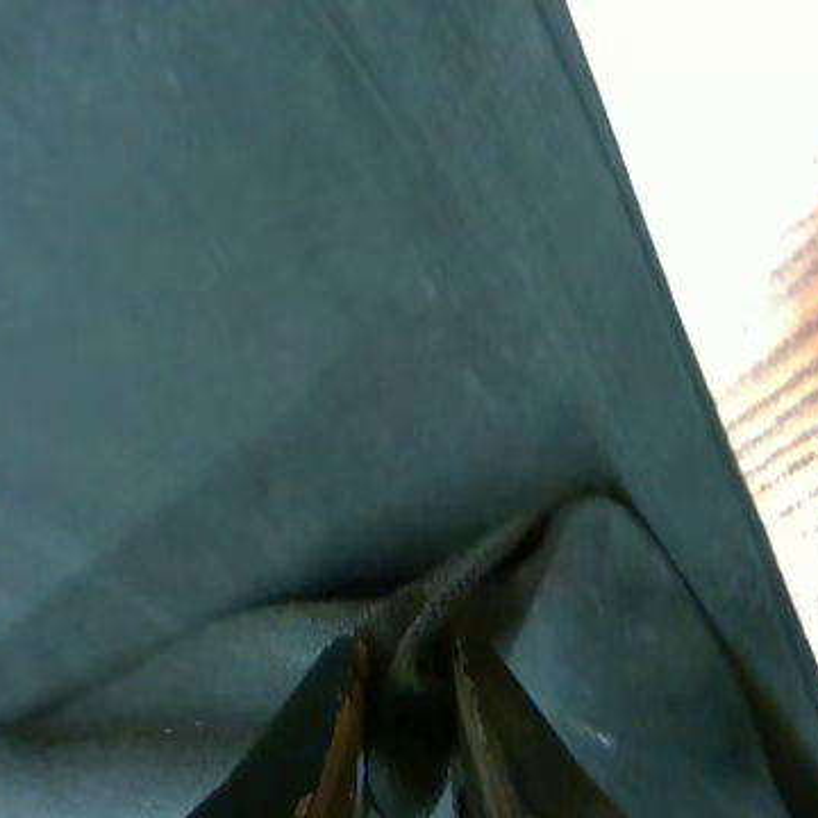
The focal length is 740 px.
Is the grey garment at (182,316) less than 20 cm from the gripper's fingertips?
yes
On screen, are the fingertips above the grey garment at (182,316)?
no
